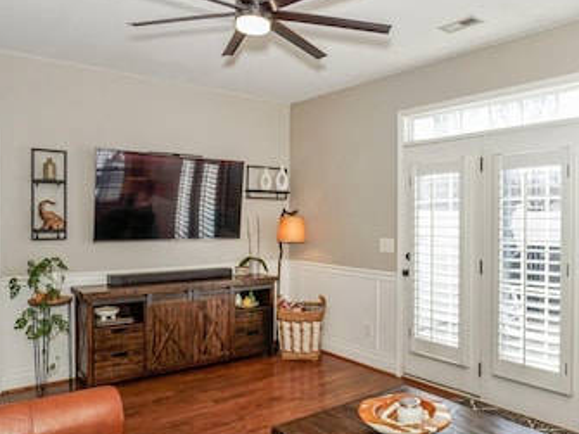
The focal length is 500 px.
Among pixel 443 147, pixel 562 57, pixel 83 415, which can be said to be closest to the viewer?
pixel 83 415

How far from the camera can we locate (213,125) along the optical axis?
5.43 m

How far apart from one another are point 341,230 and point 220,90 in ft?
6.28

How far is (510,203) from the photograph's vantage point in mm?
3464

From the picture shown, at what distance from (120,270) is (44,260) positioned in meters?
0.65

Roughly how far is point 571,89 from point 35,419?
3.50m

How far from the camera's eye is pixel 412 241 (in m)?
4.35

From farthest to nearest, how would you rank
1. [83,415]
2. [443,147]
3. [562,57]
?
[443,147]
[562,57]
[83,415]

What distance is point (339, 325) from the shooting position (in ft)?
16.9

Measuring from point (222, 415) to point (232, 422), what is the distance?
162 mm

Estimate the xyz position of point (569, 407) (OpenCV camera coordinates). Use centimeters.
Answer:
(188, 128, 309)

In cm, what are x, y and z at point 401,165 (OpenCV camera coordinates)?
(103, -46, 446)

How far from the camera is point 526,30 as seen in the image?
11.2ft

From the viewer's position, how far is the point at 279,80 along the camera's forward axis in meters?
4.96

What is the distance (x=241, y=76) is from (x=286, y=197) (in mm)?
1520

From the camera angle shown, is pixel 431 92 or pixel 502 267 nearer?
pixel 502 267

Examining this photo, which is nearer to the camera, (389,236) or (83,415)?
(83,415)

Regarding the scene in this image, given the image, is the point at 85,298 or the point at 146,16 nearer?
the point at 146,16

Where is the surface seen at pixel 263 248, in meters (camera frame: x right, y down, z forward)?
(-0.26, 0.36, 5.76)

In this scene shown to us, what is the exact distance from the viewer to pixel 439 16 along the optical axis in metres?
3.28

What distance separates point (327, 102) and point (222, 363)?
9.41 feet

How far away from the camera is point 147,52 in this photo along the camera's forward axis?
4352mm

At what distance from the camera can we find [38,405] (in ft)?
6.95
